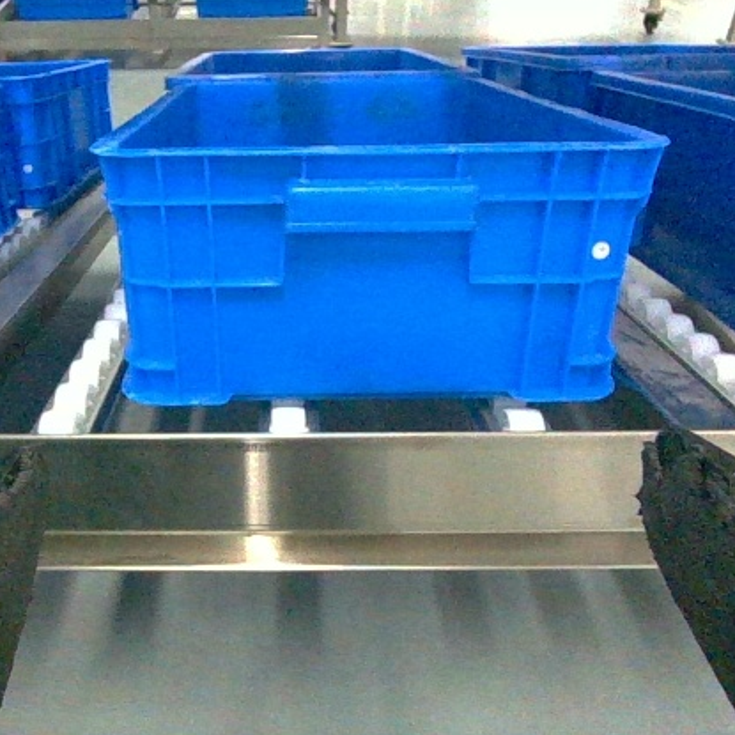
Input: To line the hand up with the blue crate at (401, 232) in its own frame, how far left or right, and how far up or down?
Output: right 6.4 centimetres / down 8.4 centimetres
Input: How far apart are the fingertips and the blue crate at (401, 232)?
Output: 31.4 centimetres
